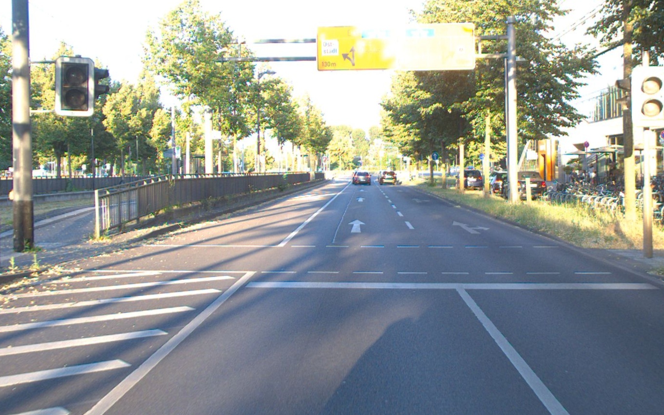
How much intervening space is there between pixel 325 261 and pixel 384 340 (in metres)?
6.03

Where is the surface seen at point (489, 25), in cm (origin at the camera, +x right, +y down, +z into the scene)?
(736, -809, 3598)

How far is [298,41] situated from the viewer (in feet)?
104

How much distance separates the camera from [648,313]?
8.34 meters

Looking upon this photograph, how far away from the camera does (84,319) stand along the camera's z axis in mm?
8222

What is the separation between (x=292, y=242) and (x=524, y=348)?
9987 mm

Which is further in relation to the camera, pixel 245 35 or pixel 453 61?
pixel 245 35

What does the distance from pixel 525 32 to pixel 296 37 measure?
10282 mm

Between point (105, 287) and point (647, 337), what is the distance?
6.68 m

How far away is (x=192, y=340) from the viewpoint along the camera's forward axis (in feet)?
23.7

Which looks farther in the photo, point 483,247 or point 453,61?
point 453,61

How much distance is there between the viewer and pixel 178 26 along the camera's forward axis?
26.5 m

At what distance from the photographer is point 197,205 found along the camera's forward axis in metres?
25.1

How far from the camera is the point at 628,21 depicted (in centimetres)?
1528

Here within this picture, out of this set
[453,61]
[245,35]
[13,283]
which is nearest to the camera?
[13,283]

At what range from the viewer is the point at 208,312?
848 cm

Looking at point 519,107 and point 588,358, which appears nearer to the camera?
point 588,358

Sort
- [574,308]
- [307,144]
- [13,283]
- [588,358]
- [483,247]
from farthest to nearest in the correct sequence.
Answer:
[307,144] → [483,247] → [13,283] → [574,308] → [588,358]

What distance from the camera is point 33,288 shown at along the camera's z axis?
10275 millimetres

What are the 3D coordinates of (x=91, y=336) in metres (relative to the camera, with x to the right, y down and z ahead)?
(-2.23, 1.14, 7.50)

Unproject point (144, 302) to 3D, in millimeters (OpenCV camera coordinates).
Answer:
(-2138, 1031, 9168)

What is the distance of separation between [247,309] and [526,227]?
13.5 meters

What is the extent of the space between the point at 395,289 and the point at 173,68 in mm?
17956
